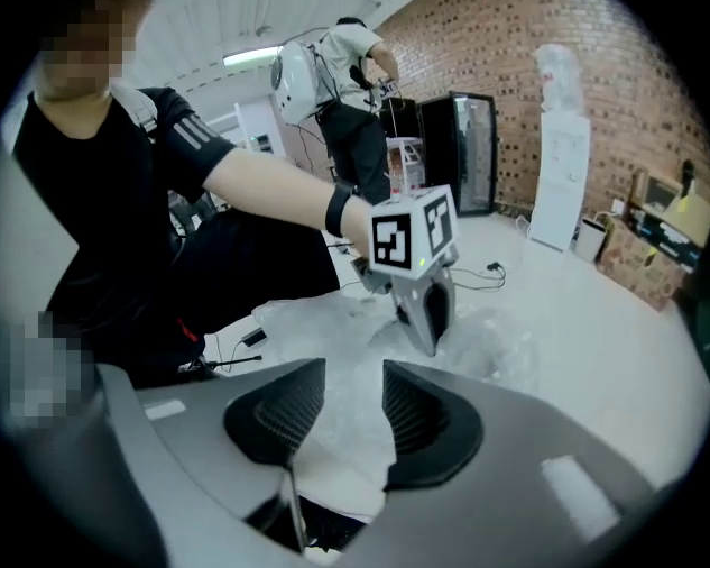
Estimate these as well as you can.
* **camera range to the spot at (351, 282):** 93 cm
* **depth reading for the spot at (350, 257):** 115 cm
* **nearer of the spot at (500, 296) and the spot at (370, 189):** The spot at (500, 296)
